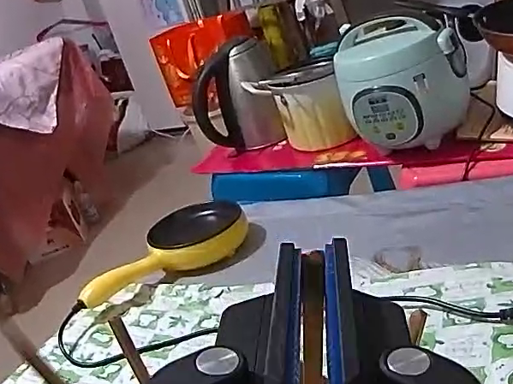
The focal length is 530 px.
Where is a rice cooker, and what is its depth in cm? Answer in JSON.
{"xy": [401, 69], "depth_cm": 80.2}
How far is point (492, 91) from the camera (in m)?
0.930
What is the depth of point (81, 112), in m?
1.845
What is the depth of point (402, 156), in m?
0.885
